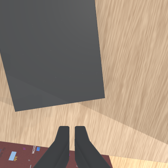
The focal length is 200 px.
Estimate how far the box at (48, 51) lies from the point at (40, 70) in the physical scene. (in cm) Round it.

4 cm

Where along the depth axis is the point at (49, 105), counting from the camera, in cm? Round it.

40 cm

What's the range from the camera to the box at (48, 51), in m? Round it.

0.37 m

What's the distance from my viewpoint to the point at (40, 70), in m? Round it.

0.38 m

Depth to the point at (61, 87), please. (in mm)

393 mm

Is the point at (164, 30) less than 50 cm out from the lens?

Yes

